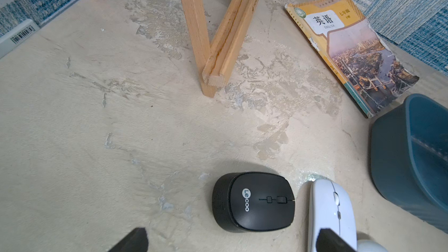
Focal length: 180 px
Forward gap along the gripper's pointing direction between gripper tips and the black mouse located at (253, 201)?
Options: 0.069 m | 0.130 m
0.069 m
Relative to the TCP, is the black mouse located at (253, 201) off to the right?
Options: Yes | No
Yes
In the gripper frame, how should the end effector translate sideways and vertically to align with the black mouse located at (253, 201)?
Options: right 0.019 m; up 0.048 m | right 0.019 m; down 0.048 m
right 0.019 m; down 0.048 m
